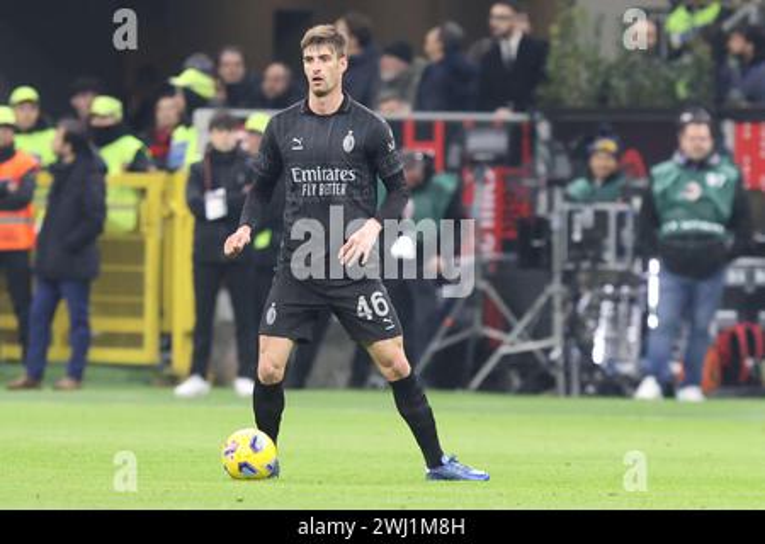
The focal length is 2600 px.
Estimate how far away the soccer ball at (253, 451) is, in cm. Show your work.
Edges: (221, 454), (277, 454)
Actual span ≈ 29.5 cm
Span in the image = 277 - 221 = 56 px
Distance = focal length × actual span / span in the image = 2600 × 29.5 / 56 = 1369.6 cm
